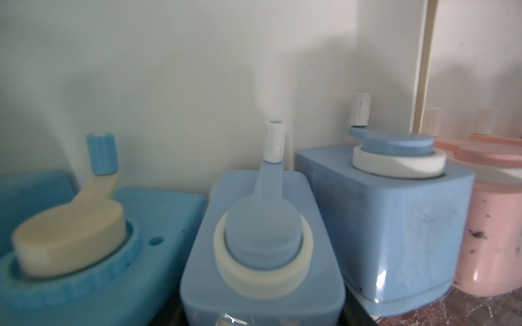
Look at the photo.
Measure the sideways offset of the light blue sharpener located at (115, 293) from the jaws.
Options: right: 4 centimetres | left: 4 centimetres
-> left: 4 centimetres
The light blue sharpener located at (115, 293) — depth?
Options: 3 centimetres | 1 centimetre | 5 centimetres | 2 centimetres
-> 5 centimetres
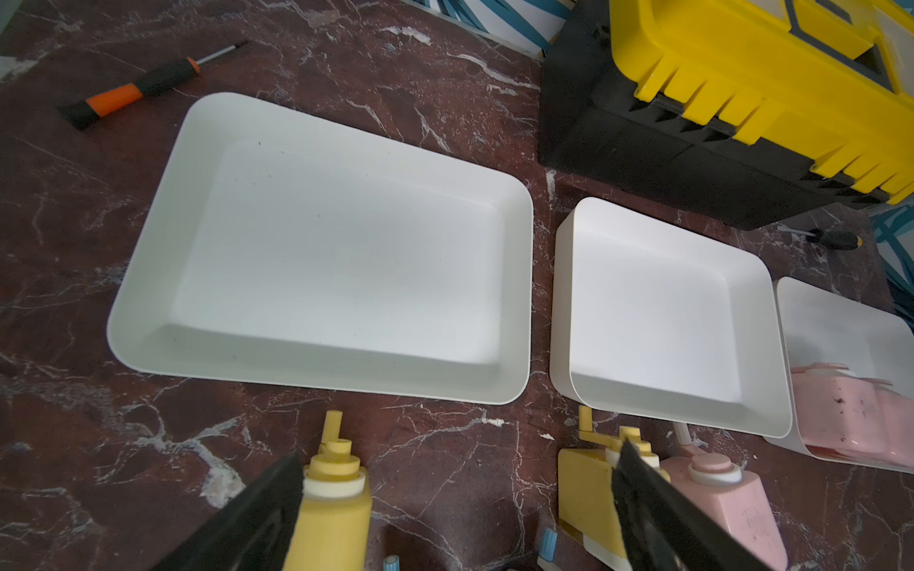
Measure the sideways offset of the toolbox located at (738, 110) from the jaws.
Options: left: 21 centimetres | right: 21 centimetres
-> right: 21 centimetres
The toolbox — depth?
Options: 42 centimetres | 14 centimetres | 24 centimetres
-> 24 centimetres
